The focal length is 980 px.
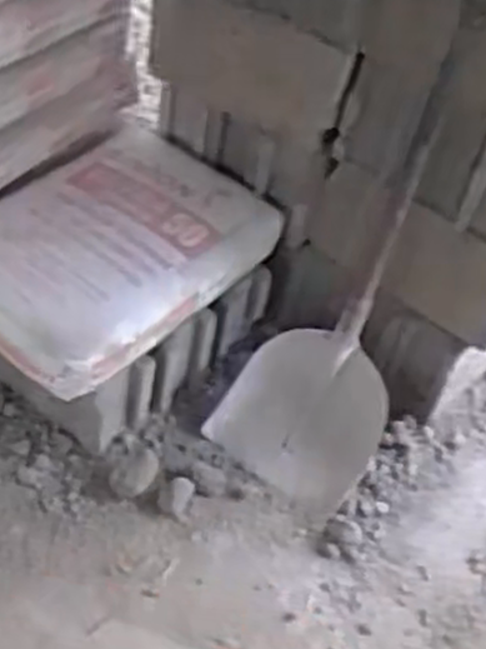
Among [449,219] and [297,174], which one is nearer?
[449,219]

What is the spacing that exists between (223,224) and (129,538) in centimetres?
57.5

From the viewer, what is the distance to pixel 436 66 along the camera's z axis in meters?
1.555

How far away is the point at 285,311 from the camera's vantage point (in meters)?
1.928

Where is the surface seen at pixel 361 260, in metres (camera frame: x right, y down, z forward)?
(0.213, -0.115, 1.824)

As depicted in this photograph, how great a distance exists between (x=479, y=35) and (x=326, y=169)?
38.4cm

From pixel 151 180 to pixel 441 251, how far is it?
52.6 centimetres

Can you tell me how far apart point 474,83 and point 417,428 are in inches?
24.10

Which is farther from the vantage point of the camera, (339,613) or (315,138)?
(315,138)

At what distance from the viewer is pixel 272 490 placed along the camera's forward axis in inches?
67.99

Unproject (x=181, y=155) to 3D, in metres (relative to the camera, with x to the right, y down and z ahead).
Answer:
(-0.118, -0.320, 1.871)

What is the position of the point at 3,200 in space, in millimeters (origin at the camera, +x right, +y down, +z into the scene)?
(-421, -217, 1692)

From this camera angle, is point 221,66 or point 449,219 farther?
point 221,66

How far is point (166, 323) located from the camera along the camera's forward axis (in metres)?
1.640

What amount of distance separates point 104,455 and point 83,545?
0.183m

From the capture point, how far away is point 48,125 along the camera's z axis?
170.5 centimetres

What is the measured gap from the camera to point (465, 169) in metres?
1.594

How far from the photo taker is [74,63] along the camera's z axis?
1695mm

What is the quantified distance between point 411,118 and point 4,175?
0.685 metres

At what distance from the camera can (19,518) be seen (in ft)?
5.323

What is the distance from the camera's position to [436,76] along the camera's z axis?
155.9 centimetres
